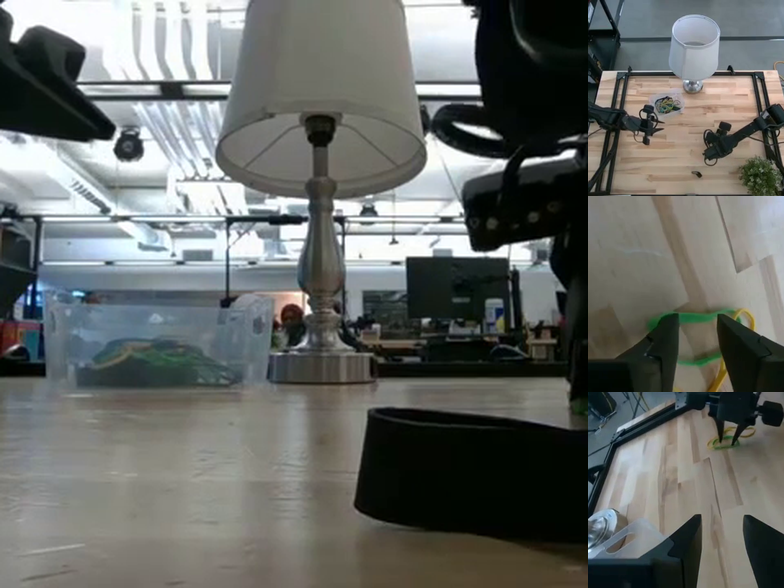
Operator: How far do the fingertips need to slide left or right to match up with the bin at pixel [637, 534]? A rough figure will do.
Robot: 16 centimeters to the left
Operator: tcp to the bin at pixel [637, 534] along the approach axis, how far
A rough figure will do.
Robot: 22 centimeters
